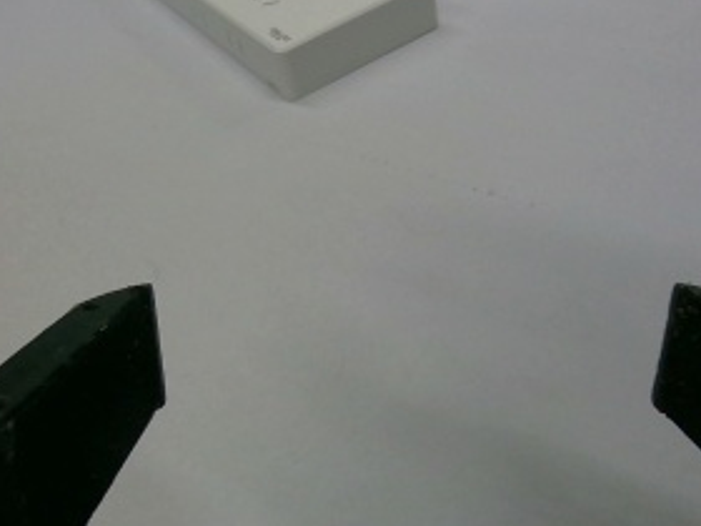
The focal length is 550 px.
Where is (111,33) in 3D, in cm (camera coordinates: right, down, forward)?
(-14.1, -13.5, 32.2)

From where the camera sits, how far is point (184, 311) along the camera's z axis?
0.580 ft

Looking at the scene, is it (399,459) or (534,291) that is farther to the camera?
(534,291)

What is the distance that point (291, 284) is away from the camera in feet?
0.582

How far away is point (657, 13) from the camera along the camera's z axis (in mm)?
245

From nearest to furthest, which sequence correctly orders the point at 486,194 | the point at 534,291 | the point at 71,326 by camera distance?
the point at 71,326
the point at 534,291
the point at 486,194

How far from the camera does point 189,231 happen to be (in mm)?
201

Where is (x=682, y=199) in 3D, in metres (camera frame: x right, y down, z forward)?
(0.108, -0.021, 0.174)

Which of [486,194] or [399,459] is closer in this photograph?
[399,459]

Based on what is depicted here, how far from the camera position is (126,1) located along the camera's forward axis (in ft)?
1.144

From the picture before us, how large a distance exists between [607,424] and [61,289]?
179 mm

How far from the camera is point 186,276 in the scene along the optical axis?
187mm

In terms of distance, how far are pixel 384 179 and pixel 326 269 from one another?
0.045 m

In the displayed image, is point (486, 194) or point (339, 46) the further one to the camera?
point (339, 46)

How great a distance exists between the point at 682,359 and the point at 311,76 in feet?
0.646

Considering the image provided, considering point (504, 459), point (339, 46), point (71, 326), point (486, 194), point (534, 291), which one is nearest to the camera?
point (71, 326)

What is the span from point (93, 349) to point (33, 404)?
0.013m

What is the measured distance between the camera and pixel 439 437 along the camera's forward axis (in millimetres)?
137

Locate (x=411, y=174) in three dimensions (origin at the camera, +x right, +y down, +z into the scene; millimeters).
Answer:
(23, -33, 202)

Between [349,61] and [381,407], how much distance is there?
0.166 metres

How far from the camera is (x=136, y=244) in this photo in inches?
7.93

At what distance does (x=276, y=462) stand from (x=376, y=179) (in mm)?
108

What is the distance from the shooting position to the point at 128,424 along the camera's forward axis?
0.081m
